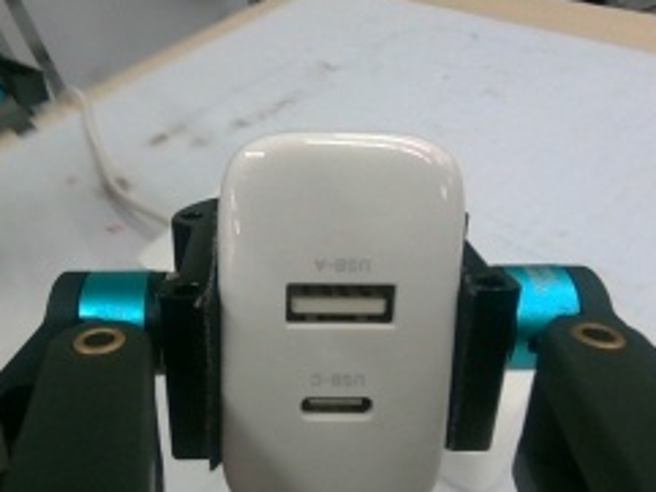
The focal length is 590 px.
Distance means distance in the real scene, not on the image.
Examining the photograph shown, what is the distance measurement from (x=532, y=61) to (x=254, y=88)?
0.728 ft

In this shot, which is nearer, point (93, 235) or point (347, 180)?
point (347, 180)

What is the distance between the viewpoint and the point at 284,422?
0.09 meters

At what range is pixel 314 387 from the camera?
0.09 meters

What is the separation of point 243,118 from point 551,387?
0.43 meters

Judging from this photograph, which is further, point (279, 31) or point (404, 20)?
point (279, 31)

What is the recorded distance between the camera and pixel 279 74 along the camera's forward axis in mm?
528

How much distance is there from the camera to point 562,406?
0.242ft

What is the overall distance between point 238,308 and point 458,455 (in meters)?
0.15

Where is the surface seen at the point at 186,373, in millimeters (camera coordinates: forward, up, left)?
(86, -19, 21)

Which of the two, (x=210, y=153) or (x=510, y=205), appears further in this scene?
(x=210, y=153)

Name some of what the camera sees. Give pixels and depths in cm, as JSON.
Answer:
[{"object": "charger", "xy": [330, 224], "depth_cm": 8.7}]

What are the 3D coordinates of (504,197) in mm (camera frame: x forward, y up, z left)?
(348, 27, -99)

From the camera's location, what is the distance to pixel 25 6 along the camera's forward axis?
1911 mm

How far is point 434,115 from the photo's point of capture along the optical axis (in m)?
0.43

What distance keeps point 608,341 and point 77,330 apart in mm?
70

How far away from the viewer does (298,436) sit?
90mm

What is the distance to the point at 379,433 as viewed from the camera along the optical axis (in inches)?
3.59
